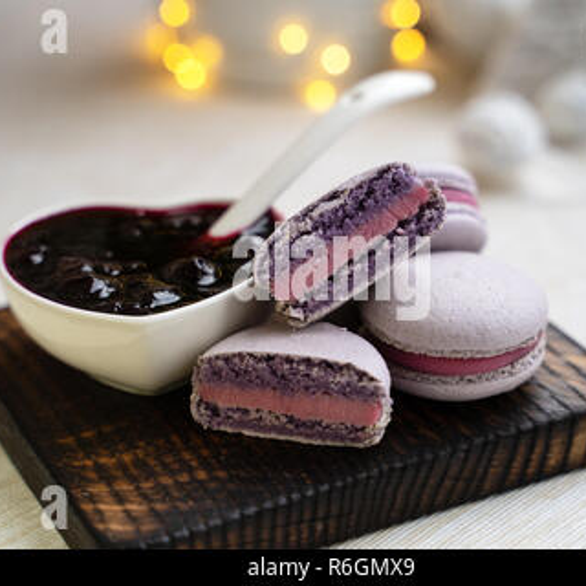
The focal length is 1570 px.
Prompt: In the real world, how long is the macaron shell seen at x=462, y=308 in inches?
Response: about 1.8in

Prompt: how long is the purple macaron seen at x=293, y=385
(in inches)
Response: about 1.9in

Prompt: Camera-to-wooden serving board seen at x=273, y=480 range in inches?
Response: about 14.7in

Prompt: What distance is there between the macaron shell seen at x=462, y=308 and the heart-shaped bowl seen at x=129, y=336 in inches?
Response: about 3.3in

